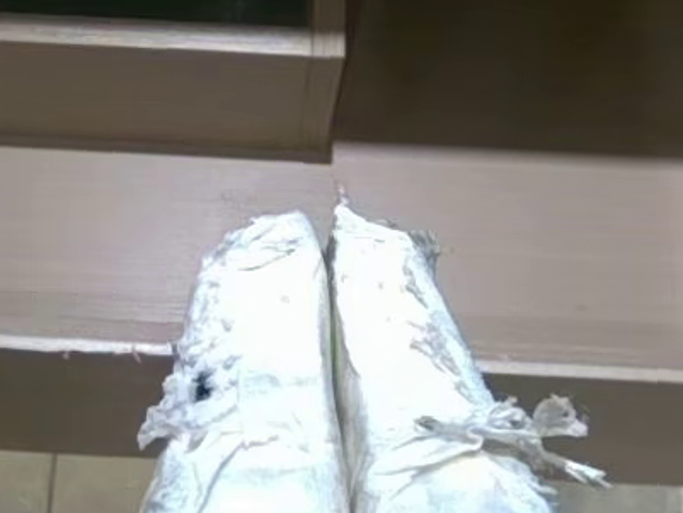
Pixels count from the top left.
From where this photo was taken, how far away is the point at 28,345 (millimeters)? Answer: 468 millimeters.
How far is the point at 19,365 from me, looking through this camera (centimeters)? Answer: 49.3 centimeters.
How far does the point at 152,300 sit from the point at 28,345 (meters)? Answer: 0.221 meters.
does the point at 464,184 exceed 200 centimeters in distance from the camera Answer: No.
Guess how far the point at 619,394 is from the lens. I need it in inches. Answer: 20.1 inches.
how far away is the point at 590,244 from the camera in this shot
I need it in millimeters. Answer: 731 millimeters.
